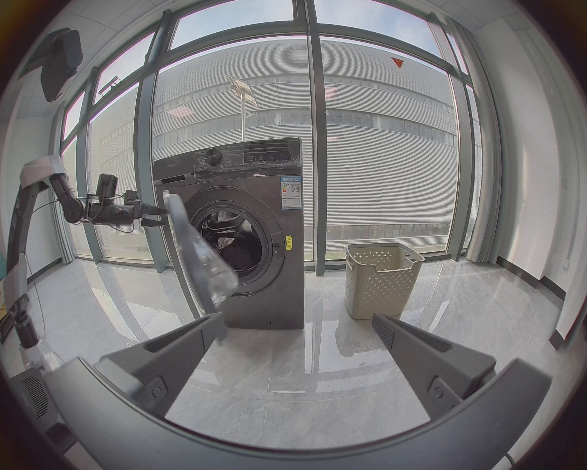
Prompt: please estimate depth for the spot at pixel x=322, y=199
Give it in centimeters. Reply in plain English.
Response: Measured from the camera, the spot at pixel x=322, y=199 is 102.9 centimeters away.

Prompt: Quick one: depth of the large slatted building at x=392, y=159 (centimeters)? Reply in plain English.
Response: The camera's distance to the large slatted building at x=392, y=159 comes out to 102.0 centimeters.

Prompt: At what distance from the camera does the spot at pixel x=225, y=149 appear (centimeters)? Reply in plain English.
Response: Seen from the camera, the spot at pixel x=225, y=149 lies at a depth of 46.6 centimeters.

Prompt: Where along the depth axis is the spot at pixel x=282, y=168, counting from the camera (centimeters)? Reply in plain English.
Response: Along the camera's viewing axis, the spot at pixel x=282, y=168 is 48.5 centimeters out.

Prompt: Let me know the depth of the spot at pixel x=373, y=341. Give it in centimeters. Reply in plain English.
Response: From the look of it, the spot at pixel x=373, y=341 is 61.0 centimeters from the camera.

Prompt: depth from camera for the spot at pixel x=155, y=263
Give it in centimeters. Reply in plain English.
Response: Relative to the camera, the spot at pixel x=155, y=263 sits at a depth of 118.7 centimeters.

Prompt: Distance of the spot at pixel x=342, y=177 from camera < 71 centimeters? Yes or no?
Response: no

